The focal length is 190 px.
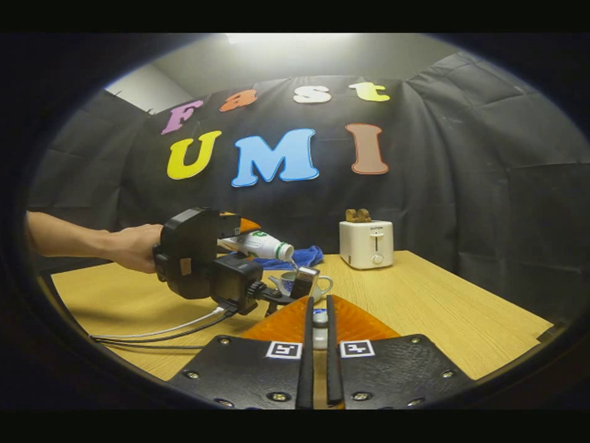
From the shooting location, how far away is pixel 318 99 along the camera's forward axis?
72.1 cm

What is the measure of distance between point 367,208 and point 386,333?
695 millimetres

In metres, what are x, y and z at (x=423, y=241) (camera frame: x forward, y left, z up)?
(0.655, -0.550, -0.086)

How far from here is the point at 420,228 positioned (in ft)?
2.159

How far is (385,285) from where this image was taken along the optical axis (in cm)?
36.0

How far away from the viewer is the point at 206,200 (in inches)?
31.68

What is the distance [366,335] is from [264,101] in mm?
1082

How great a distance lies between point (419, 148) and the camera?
649mm

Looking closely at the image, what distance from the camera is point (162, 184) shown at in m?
0.822

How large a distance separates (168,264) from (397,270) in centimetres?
52.8

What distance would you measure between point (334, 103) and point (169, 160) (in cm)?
96.0

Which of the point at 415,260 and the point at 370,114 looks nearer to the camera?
the point at 415,260

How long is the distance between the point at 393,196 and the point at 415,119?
1.787 feet

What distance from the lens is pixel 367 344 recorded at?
6.1 centimetres

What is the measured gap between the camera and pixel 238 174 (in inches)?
30.73

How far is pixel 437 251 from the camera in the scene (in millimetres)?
631

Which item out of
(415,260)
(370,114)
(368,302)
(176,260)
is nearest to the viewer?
(176,260)

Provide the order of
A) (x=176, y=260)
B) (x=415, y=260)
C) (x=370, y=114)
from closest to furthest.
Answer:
(x=176, y=260) < (x=415, y=260) < (x=370, y=114)

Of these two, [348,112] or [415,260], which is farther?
[348,112]

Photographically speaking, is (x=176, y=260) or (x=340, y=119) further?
(x=340, y=119)

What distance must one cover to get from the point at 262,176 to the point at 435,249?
33.22 inches

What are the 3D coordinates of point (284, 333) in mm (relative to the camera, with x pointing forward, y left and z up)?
(85, 7, -70)

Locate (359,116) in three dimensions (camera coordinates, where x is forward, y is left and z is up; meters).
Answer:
(0.694, -0.290, 0.574)
